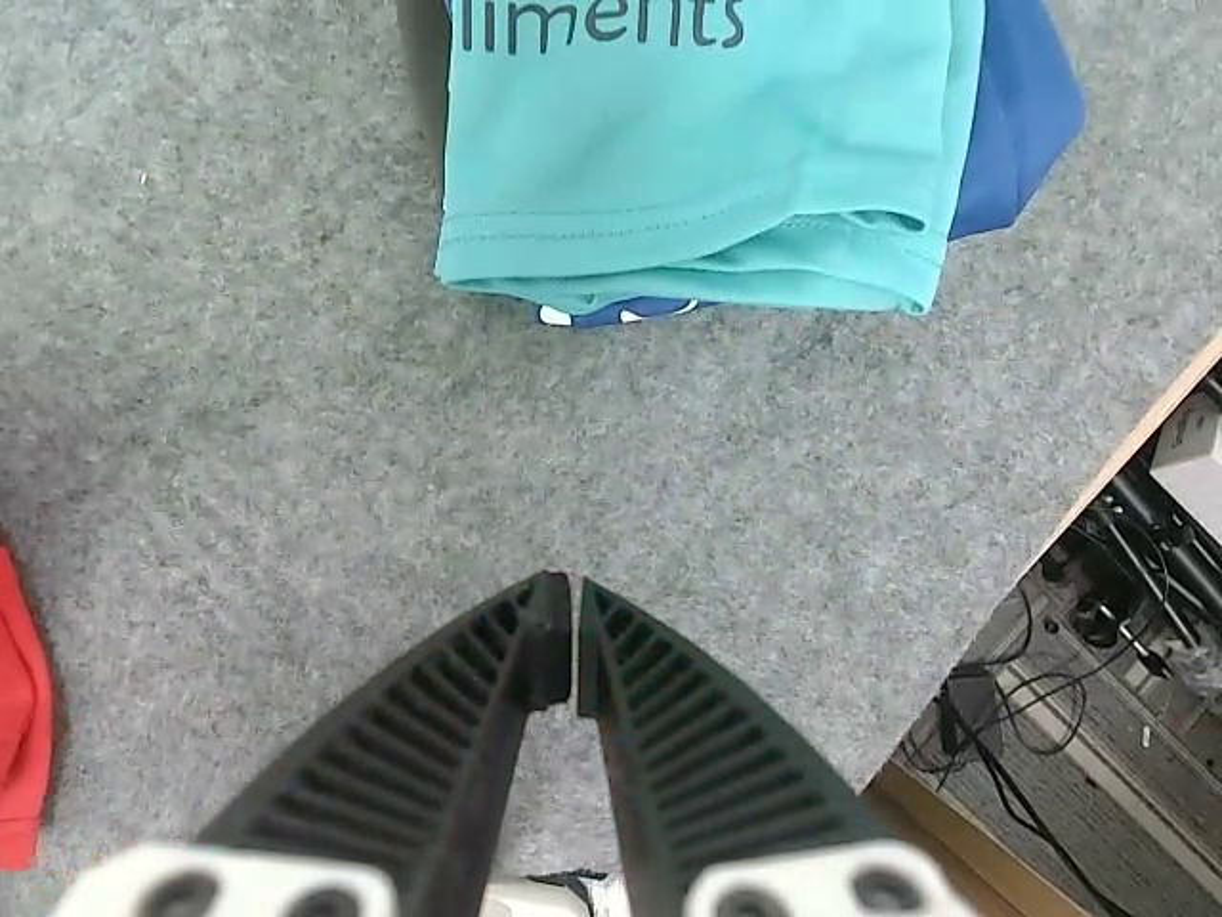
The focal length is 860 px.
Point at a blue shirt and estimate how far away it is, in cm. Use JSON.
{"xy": [1022, 94], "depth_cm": 21.6}
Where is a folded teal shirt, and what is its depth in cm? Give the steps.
Pixel: (705, 153)
Endpoints: (447, 157), (963, 157)
Size in pixels = 963 − 447 = 516 px
Real size ≈ 13.3 cm
Depth = focal length × real size / size in pixels = 860 × 13.3 / 516 = 22.2 cm
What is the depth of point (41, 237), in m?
0.259
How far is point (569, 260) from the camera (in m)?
0.225
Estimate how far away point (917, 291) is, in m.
0.218
